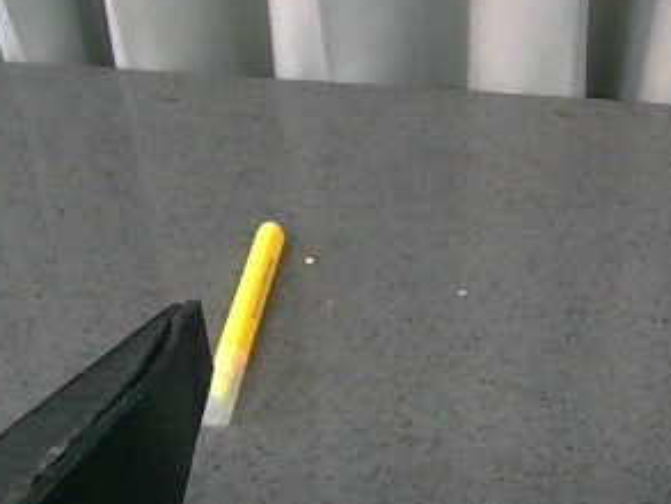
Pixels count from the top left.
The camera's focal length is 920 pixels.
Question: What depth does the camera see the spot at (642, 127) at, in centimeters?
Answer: 61.5 centimeters

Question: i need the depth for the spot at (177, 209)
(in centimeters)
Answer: 56.1 centimeters

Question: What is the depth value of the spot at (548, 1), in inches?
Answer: 23.7 inches

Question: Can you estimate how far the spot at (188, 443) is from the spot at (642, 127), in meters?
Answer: 0.572 meters

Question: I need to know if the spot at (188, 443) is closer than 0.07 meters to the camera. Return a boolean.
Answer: false

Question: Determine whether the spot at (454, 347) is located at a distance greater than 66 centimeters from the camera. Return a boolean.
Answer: false

